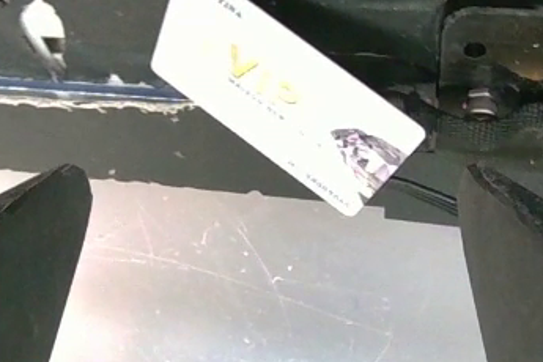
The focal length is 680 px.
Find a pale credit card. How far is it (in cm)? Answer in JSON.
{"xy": [232, 59], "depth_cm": 21.1}
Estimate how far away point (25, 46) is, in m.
0.23
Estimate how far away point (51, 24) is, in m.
0.23
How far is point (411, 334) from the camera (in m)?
0.35
